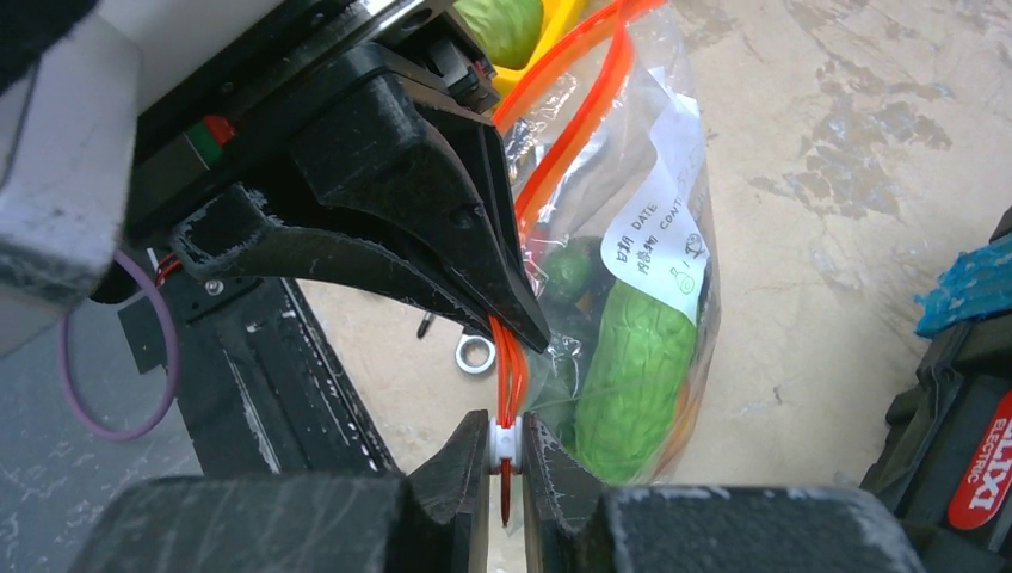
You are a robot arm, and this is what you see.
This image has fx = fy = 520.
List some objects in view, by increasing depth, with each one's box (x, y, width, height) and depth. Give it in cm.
- green plush vegetable: [541, 236, 62, 67], 21.6 cm
- green plush vegetable: [575, 281, 122, 202], 22.1 cm

